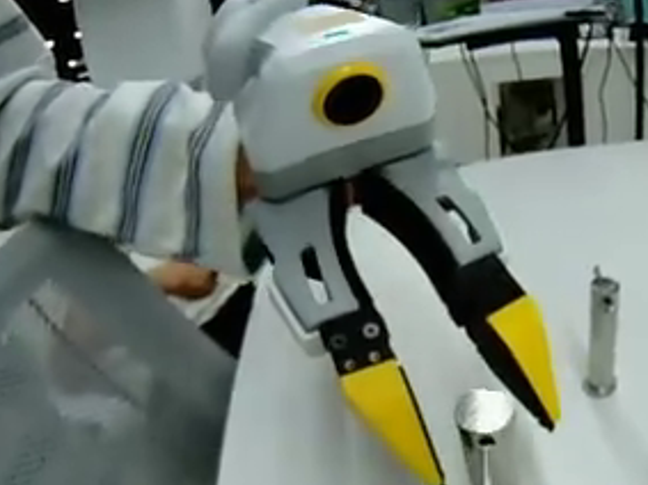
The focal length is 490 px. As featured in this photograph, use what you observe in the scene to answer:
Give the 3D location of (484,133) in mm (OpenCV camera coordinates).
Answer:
(642, -481, 1956)

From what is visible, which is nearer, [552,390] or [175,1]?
[552,390]

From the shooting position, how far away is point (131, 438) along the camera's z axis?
249 mm

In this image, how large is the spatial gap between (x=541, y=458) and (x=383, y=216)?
13.0 centimetres

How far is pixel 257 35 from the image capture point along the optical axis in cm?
17.5

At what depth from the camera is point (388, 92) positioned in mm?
173

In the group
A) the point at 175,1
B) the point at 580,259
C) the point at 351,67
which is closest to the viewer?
the point at 351,67

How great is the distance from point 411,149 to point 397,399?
10.6 cm

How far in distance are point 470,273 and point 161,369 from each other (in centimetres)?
20.4

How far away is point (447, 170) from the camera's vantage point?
0.675ft

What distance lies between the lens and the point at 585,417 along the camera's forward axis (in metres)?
0.19

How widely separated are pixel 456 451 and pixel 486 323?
3.07 inches

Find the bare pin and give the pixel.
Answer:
(486, 449)

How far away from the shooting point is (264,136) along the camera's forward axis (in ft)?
0.58

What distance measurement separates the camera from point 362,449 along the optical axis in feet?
0.73

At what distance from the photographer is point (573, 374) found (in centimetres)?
22.1

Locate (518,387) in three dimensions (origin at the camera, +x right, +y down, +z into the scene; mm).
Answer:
(69, 52, 158)

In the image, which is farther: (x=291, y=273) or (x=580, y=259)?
(x=580, y=259)
